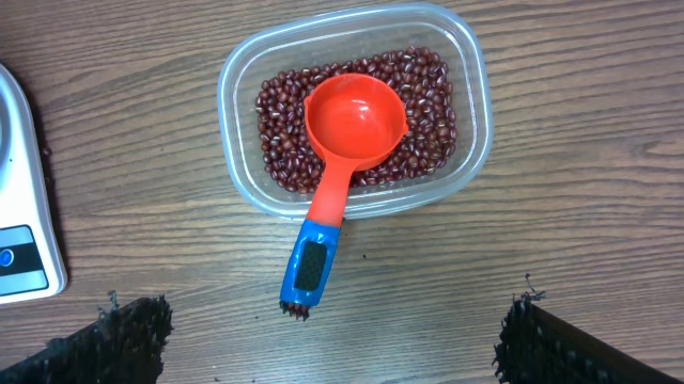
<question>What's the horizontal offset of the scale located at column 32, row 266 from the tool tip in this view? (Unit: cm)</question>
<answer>Measured left/right from the fingertips, the scale sits 25.0 cm to the left.</answer>
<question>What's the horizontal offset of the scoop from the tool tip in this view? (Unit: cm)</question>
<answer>Measured left/right from the fingertips, the scoop sits 1.0 cm to the right.</answer>
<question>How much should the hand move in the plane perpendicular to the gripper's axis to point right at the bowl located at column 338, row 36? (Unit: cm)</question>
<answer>Lining up the fingers on the bowl means moving them 0.2 cm to the left and 6.9 cm up.</answer>
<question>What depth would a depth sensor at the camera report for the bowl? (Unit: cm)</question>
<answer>Measured from the camera, the bowl is 21.2 cm away.</answer>
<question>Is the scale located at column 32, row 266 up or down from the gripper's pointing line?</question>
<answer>For pointing at the scale located at column 32, row 266, the required vertical shift in the gripper's own frame is down.</answer>
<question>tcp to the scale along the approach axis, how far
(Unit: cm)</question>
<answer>In the pointing direction, the distance still to close between the jaws and the scale is 15.5 cm.</answer>
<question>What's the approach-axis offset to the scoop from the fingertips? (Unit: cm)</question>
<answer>In the gripper's forward direction, the gap from the tips to the scoop measures 16.9 cm.</answer>
